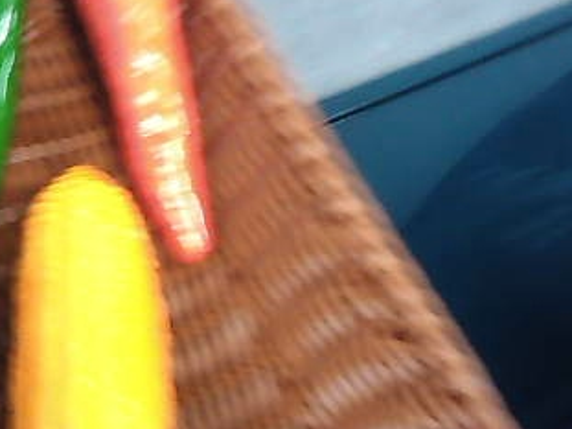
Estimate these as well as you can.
- depth check: the corn at <89, 389> vs the carrot at <135, 41>, which is farther
(A) the corn
(B) the carrot
- B
- Point <67, 129> or point <105, 347>: which one is farther away from the camera?
(A) point <105, 347>
(B) point <67, 129>
- B
- Depth to point <471, 234>, please.
(A) 0.354m
(B) 0.202m
- A
- Next, the distance between point <447, 94> and the corn at <89, 389>.
(A) 0.124m
(B) 0.437m
(C) 0.232m
- C
- I want to know how far point <447, 94> is from the camera.
(A) 0.241m
(B) 0.633m
(C) 0.390m
- C
- the depth at point <539, 304>?
(A) 0.154m
(B) 0.511m
(C) 0.343m
(D) 0.230m
- C
- What's the camera depth reading for point <57, 299>?
(A) 0.242m
(B) 0.435m
- A
